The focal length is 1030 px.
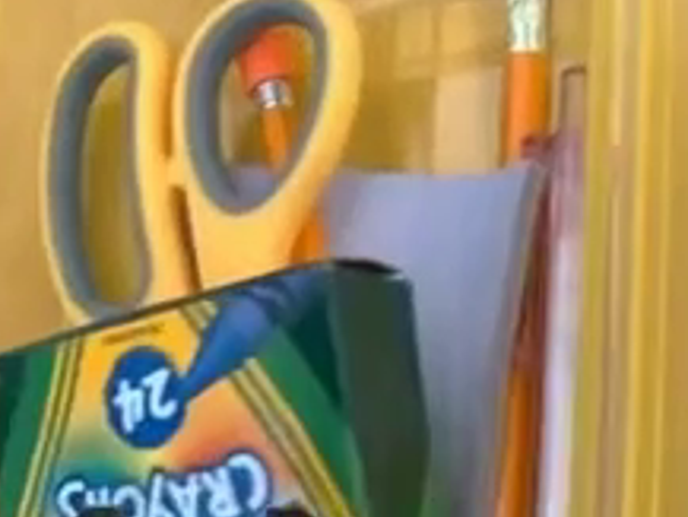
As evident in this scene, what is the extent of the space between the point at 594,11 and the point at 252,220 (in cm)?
7.5

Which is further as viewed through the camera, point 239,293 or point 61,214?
point 61,214

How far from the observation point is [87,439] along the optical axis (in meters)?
0.163

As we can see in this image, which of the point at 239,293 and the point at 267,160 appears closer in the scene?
the point at 239,293

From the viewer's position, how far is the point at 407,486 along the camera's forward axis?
15.8 cm

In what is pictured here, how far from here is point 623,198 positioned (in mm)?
198

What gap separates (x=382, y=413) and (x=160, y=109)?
91 mm

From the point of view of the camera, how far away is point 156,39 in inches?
8.76

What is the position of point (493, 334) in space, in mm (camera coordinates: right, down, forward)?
(25, 14, 191)

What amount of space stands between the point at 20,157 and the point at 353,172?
85 millimetres

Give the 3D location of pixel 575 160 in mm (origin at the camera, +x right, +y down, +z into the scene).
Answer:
(39, -17, 202)

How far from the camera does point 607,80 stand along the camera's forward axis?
0.206 m

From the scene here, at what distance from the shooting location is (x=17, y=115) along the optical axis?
24.8 centimetres

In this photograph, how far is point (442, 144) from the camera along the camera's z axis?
0.696 feet

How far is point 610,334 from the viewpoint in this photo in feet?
0.622

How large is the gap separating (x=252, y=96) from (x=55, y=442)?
0.084 meters

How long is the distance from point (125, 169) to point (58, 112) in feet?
0.068

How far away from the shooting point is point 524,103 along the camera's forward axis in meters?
0.206

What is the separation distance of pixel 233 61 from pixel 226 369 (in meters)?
0.082

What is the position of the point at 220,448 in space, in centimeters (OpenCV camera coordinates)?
(-1.9, 2.8, 15.3)
